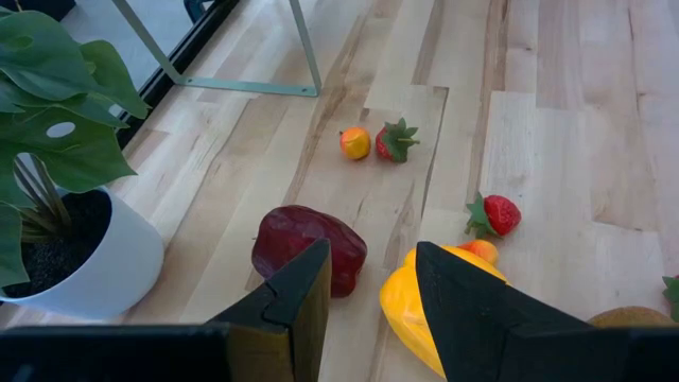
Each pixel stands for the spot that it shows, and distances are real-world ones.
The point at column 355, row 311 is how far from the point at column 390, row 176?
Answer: 12.8 cm
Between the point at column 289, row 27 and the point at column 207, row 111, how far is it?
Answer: 18.1 cm
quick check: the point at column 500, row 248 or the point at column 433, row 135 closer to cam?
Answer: the point at column 500, row 248
